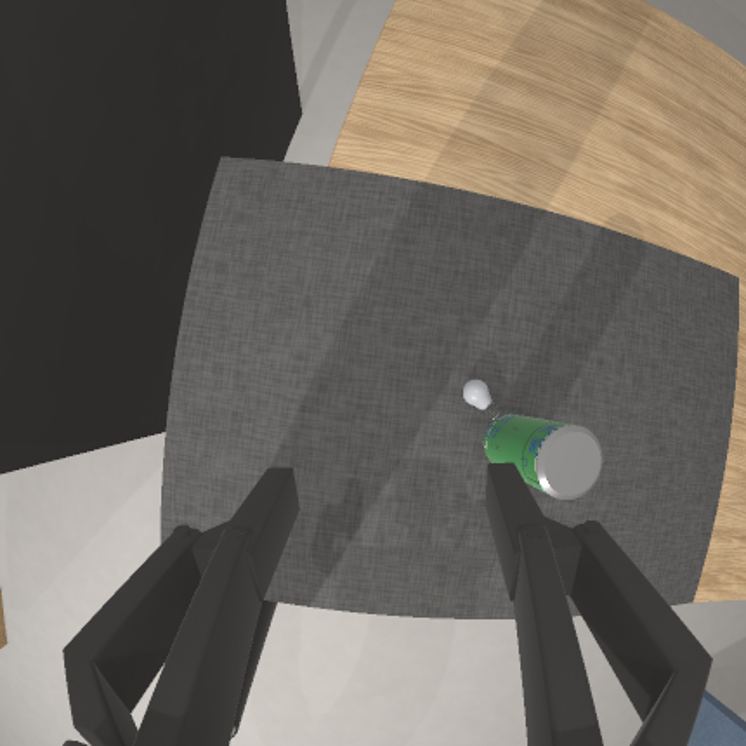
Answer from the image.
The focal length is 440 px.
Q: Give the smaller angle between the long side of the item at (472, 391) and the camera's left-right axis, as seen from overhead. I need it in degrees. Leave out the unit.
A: 49
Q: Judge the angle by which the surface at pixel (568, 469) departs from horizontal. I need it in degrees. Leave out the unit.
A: 0
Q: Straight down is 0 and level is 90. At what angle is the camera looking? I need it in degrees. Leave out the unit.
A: 3
